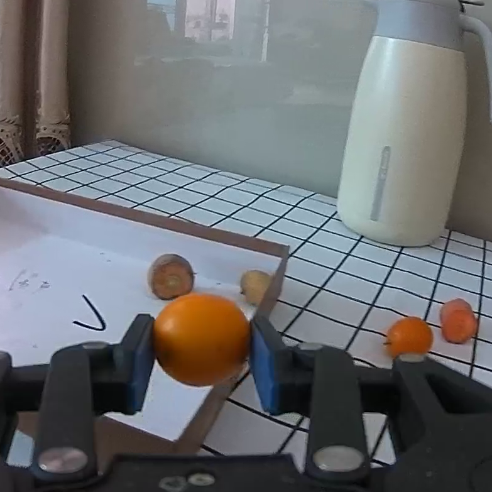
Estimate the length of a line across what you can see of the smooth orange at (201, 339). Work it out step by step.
Actual size ≈ 2.8 cm
Edge pixels: (201, 293), (201, 386)
Size in the image = 386 − 293 = 93 px
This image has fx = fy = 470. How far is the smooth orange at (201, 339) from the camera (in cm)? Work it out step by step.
Distance = focal length × actual size / size in the image = 470 × 2.8 / 93 = 14.2 cm
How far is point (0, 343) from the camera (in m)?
0.295
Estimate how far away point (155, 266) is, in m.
0.363
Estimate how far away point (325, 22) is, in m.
0.579
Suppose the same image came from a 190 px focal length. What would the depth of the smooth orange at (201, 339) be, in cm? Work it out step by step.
Distance = focal length × actual size / size in the image = 190 × 2.8 / 93 = 5.7 cm
